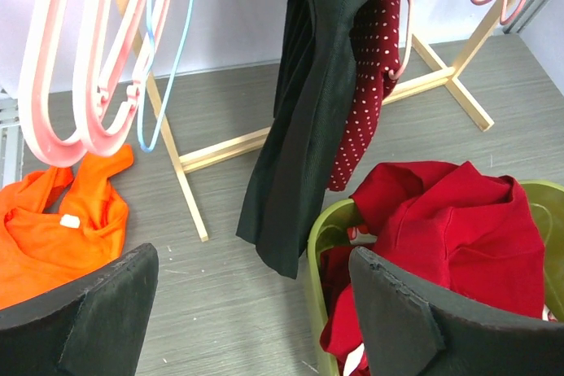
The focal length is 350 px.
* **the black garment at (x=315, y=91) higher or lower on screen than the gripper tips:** Higher
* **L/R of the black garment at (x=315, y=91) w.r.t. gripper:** Right
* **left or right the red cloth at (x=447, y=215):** Right
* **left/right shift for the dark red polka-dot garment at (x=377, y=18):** Right by 11 centimetres
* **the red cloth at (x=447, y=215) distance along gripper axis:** 13 centimetres
